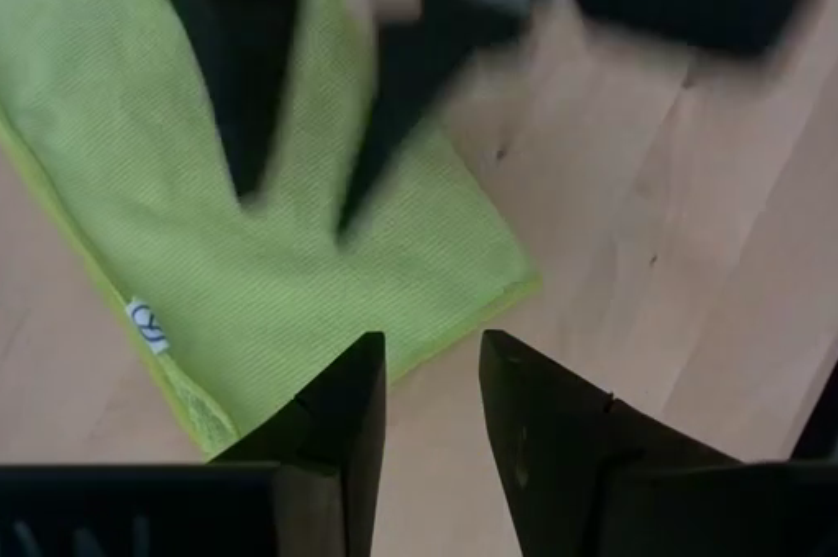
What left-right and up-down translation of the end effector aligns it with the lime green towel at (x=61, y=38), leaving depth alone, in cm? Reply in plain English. Move 14.2 cm left and 7.0 cm up.
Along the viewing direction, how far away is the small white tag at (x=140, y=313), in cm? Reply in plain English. Approximately 19.9 cm.
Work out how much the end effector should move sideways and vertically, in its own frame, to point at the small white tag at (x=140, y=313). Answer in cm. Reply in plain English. Move 10.0 cm left and 2.9 cm down.
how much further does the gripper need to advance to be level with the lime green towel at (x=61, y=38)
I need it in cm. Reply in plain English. Estimated 14.2 cm.
